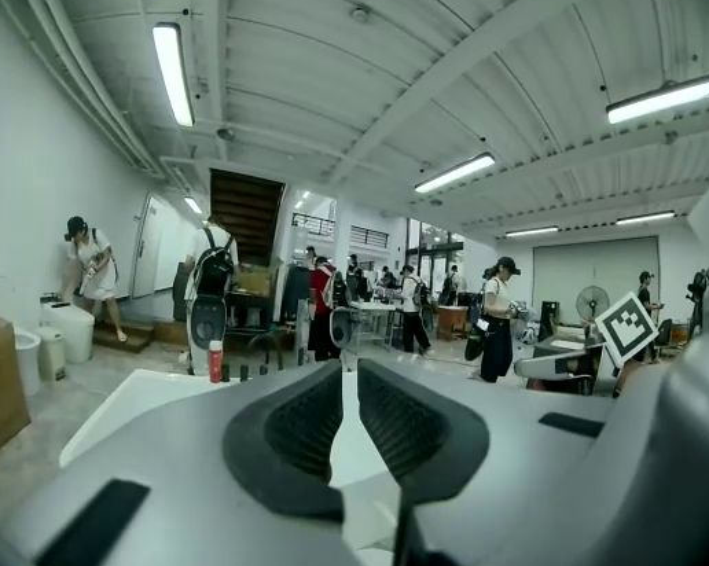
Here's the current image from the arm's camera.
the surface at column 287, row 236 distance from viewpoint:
322.8 cm
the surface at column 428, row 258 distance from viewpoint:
517.3 cm
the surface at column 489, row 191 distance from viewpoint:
290.0 cm
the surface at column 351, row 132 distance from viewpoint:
208.0 cm
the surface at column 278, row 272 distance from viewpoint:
303.3 cm
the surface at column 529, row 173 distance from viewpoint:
205.2 cm
